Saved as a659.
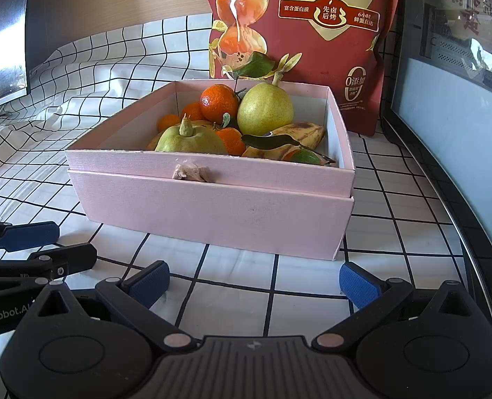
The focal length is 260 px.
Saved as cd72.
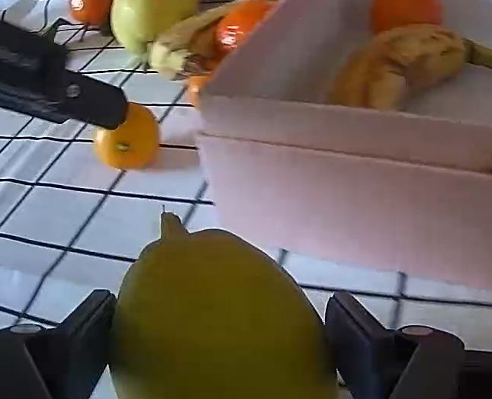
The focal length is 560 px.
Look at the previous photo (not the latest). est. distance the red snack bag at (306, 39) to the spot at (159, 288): 29 cm.
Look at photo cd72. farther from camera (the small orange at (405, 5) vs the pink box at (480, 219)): The small orange.
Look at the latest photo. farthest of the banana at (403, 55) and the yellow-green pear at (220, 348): The banana.
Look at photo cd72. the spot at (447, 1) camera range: 31 cm.
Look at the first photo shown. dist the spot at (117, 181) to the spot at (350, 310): 16 cm.
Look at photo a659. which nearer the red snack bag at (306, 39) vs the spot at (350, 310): The spot at (350, 310).
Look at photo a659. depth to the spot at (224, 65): 33 cm.
